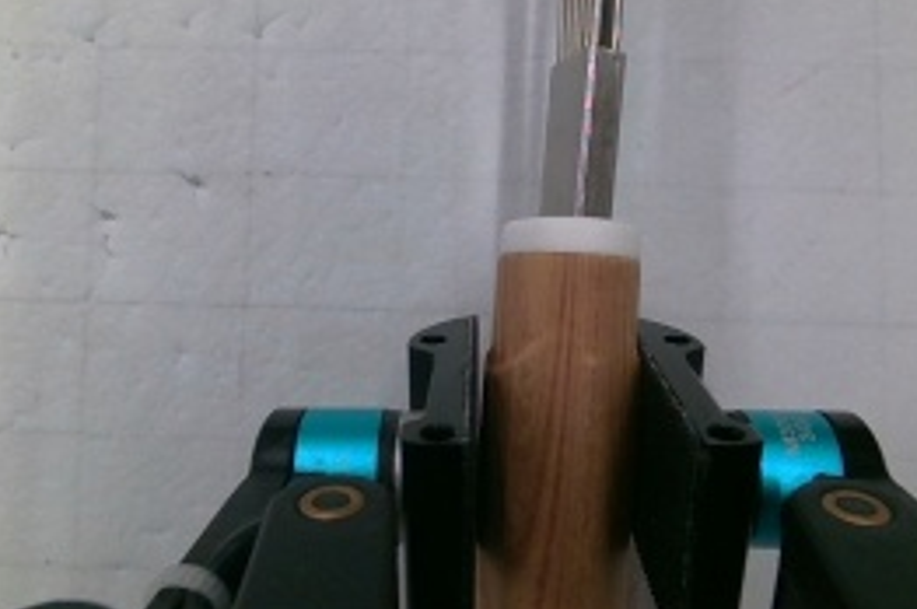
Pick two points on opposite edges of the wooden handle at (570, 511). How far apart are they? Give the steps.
Real size ≈ 1.5 cm
Endpoints: (489, 506), (625, 515)
Size in the image = √((625 − 489)² + (515 − 506)²) = 136 px
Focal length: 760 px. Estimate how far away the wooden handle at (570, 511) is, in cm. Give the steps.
Distance from the camera = focal length × real size / size in the image = 760 × 1.5 / 136 = 8.4 cm
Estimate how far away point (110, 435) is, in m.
0.11
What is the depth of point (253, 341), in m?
0.11
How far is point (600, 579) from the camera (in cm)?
8.2
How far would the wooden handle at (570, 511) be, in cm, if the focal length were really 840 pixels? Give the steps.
Distance from the camera = focal length × real size / size in the image = 840 × 1.5 / 136 = 9.3 cm
